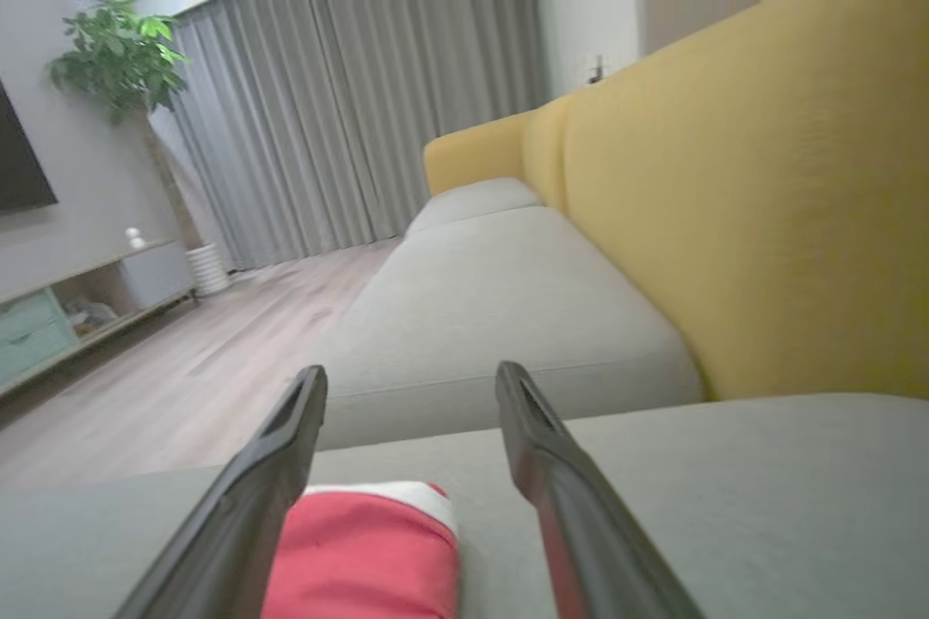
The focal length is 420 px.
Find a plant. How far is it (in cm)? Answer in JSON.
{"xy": [120, 61], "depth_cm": 259.6}
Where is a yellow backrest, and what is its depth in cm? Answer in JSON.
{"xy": [759, 170], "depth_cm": 37.8}
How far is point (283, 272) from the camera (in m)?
3.44
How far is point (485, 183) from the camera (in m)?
2.39
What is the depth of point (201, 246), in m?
3.29
